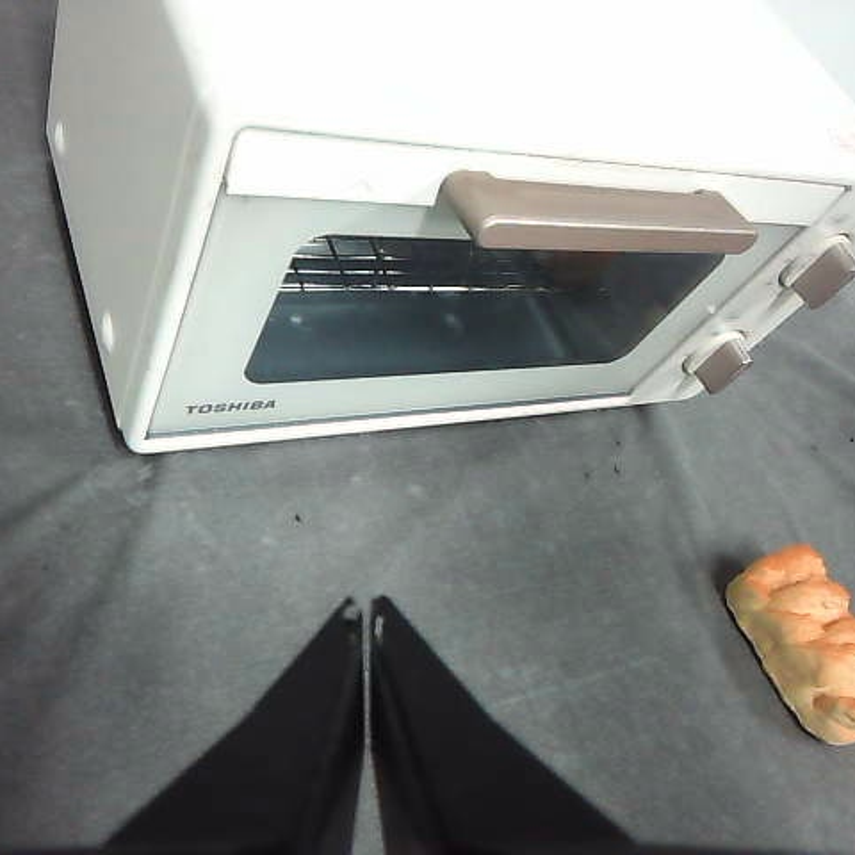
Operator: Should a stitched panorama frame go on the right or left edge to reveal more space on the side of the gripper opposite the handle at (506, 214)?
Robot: left
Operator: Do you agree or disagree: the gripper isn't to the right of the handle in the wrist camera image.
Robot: agree
